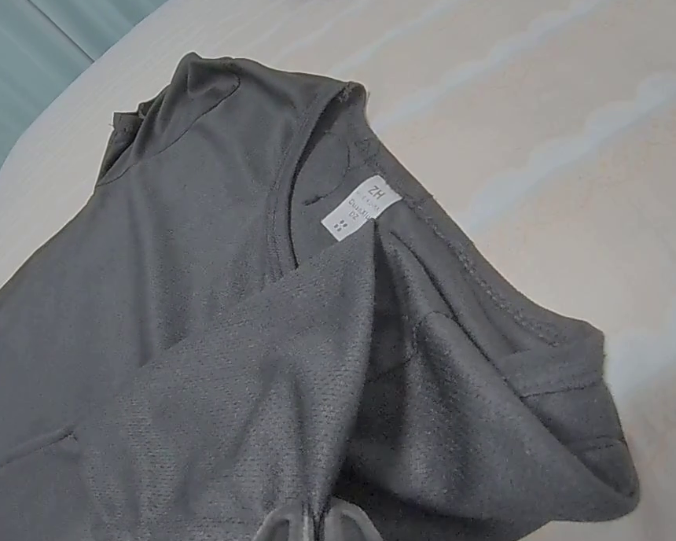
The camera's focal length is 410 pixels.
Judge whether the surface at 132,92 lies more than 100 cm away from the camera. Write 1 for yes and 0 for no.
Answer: 0
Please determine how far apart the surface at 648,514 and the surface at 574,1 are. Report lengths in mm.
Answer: approximately 245 mm
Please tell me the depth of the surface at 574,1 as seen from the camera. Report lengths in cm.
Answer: approximately 18.9 cm
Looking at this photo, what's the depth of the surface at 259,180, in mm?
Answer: approximately 216 mm
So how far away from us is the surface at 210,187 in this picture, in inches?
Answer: approximately 9.4 in
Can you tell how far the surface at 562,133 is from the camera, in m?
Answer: approximately 0.150 m
